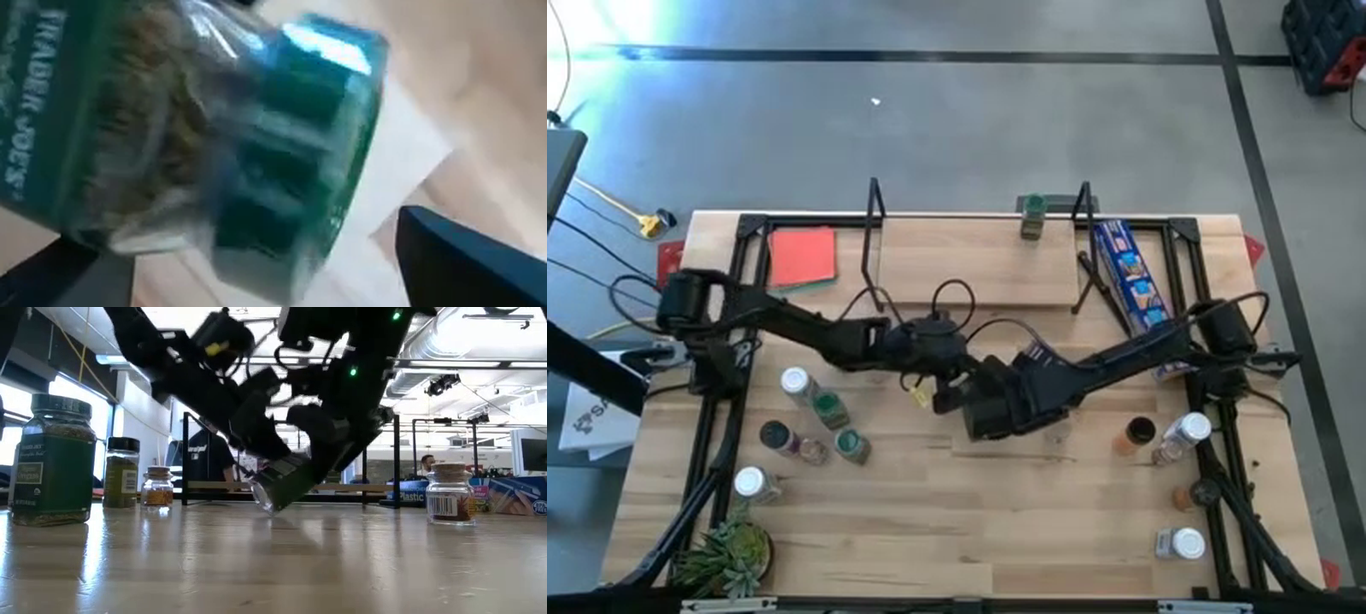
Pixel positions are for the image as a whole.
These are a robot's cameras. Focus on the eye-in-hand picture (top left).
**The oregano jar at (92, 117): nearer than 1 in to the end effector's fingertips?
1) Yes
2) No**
2) No

